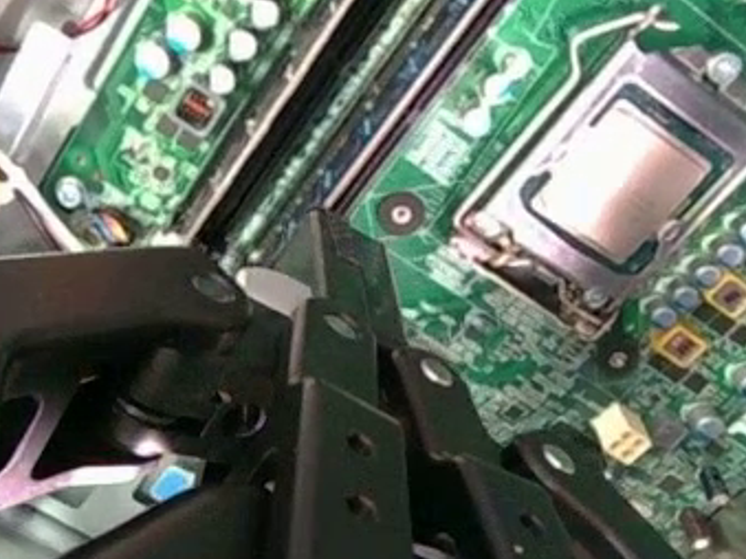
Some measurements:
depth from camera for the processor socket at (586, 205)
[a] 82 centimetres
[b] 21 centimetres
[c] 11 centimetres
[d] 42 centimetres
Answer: [b] 21 centimetres
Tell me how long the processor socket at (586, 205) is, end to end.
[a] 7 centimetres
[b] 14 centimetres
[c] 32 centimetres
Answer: [a] 7 centimetres
